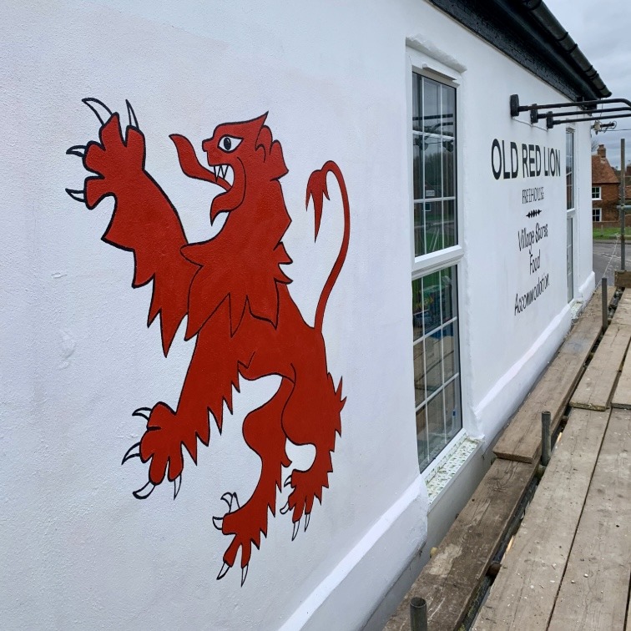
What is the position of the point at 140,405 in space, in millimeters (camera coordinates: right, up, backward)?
(-459, -235, -1742)

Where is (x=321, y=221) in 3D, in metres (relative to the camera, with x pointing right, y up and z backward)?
(0.02, 0.36, -2.58)

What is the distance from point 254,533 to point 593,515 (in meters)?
2.14

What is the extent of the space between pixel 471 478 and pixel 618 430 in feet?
3.83

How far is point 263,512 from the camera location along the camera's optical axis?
88.4 inches

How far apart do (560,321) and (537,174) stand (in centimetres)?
200

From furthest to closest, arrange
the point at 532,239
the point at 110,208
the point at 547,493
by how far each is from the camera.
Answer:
1. the point at 532,239
2. the point at 547,493
3. the point at 110,208

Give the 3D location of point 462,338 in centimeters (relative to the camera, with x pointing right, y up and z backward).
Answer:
(98, -15, -442)

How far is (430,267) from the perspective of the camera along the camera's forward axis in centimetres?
388

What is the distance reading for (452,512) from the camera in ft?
13.5

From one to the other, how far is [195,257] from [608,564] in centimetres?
240

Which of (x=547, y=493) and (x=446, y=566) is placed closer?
(x=446, y=566)

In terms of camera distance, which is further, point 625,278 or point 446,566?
point 625,278

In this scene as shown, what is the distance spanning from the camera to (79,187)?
1.54 meters

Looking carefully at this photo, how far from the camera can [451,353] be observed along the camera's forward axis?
172 inches

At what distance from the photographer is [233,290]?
206 centimetres

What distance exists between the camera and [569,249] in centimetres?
907

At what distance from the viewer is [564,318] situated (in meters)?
7.90

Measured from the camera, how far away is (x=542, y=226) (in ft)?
21.8

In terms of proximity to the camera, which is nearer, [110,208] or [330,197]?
[110,208]

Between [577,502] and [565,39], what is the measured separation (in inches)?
182

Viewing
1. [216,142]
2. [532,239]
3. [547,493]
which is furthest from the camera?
[532,239]

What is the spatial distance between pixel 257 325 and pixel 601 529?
88.8 inches
